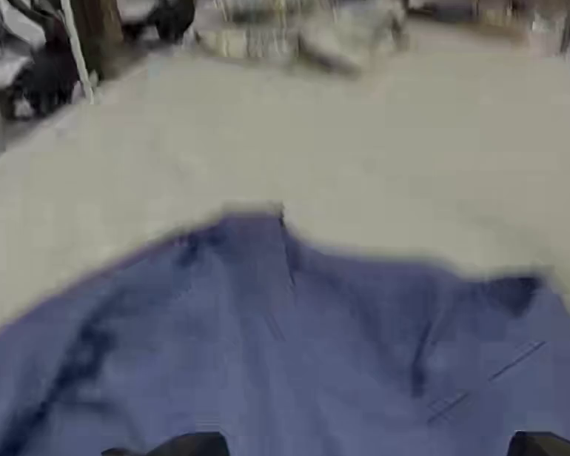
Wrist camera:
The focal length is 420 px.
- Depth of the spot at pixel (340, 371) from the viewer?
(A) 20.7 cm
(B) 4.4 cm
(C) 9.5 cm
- (A) 20.7 cm
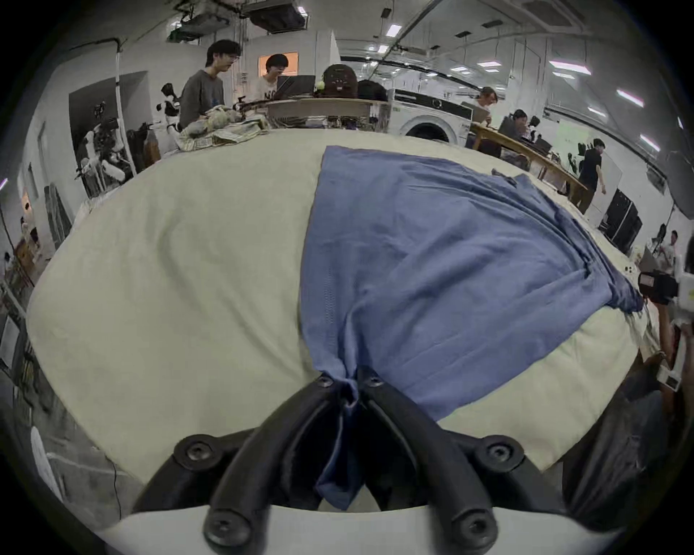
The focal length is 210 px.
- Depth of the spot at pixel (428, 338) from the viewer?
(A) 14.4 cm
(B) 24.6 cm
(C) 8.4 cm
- (A) 14.4 cm
